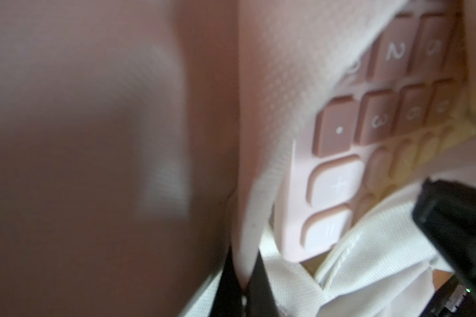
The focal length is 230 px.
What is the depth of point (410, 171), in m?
0.10
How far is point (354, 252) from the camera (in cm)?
10.4
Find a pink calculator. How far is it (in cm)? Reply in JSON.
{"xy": [390, 120], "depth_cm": 8.7}
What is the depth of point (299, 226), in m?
0.09
